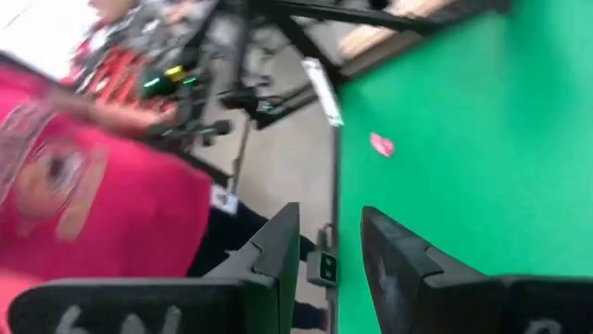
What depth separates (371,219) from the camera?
92 mm

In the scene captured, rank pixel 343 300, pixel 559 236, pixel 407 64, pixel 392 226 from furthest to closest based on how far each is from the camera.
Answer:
pixel 407 64, pixel 343 300, pixel 559 236, pixel 392 226

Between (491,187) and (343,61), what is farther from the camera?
(343,61)

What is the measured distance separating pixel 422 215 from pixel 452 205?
45mm

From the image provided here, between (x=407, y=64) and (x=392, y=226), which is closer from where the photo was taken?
(x=392, y=226)

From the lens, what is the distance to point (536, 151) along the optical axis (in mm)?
396

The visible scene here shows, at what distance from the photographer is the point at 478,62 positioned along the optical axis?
0.51 metres

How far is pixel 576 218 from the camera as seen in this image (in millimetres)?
336

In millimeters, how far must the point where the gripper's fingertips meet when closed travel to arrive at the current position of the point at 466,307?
64

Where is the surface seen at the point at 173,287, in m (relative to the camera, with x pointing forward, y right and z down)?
(0.037, -0.016, 0.015)

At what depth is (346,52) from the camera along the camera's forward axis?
0.73 meters

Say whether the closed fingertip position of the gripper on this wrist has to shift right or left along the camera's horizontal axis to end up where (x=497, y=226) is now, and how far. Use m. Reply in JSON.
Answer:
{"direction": "right", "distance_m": 0.242}

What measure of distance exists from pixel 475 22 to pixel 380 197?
38.5cm

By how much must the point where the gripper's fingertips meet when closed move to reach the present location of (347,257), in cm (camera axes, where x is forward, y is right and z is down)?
(39.2, 6.9, 12.9)

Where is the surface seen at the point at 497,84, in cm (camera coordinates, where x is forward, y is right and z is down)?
(46.8, 31.0, -13.2)

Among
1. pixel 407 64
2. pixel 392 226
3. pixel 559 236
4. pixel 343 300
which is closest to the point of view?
pixel 392 226

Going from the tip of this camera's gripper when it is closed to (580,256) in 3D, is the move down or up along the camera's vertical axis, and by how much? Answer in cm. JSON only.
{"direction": "down", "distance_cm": 7.5}

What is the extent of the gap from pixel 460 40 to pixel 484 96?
0.16 m

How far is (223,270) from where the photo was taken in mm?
64

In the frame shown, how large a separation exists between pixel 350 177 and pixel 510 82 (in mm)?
299

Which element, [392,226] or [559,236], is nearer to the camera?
[392,226]

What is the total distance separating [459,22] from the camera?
0.60 metres

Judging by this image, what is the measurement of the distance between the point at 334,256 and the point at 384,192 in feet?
0.45

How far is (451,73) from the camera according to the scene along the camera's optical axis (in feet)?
1.77

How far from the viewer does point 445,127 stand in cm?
49.2

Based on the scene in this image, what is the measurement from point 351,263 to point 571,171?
0.32 m

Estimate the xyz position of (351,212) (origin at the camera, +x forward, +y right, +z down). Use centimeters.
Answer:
(53.9, 9.2, 7.9)
